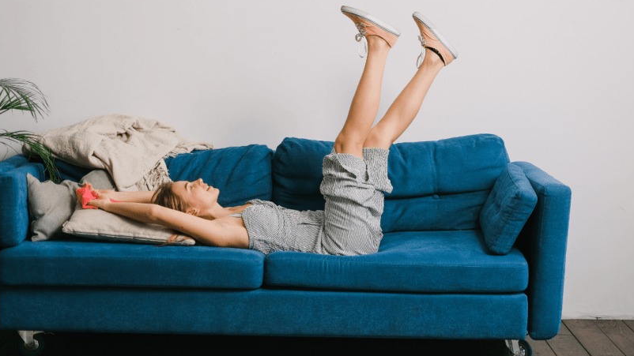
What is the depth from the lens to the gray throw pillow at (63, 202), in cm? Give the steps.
Edge pixels: (26, 186), (114, 187)
True size across the line of sight: about 32.2 cm
Apparent size = sqrt((114 - 26)^2 + (187 - 186)^2) = 88 px
Focal length: about 570 px
Depth = focal length * true size / apparent size = 570 * 32.2 / 88 = 208.6 cm
